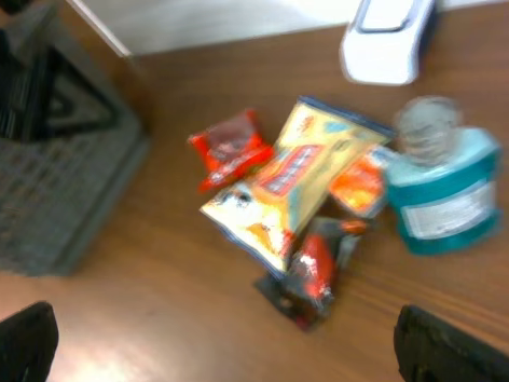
If you ran a tape measure from the lens to each object, which of the yellow wipes pack or the bottle located at <441, 173> would give the smaller reading? Format: JSON
=> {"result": "the bottle"}
Suppose the arm on whichever side of the frame is closer handles the bottle located at <441, 173>. Is that the left-side arm? Format: JSON
=> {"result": "no"}
Suppose I rotate this shot 90° counterclockwise to make it portrait. Will the bottle located at <441, 173> sit lower or higher in the frame than the yellow wipes pack? Format: JSON
=> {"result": "higher"}
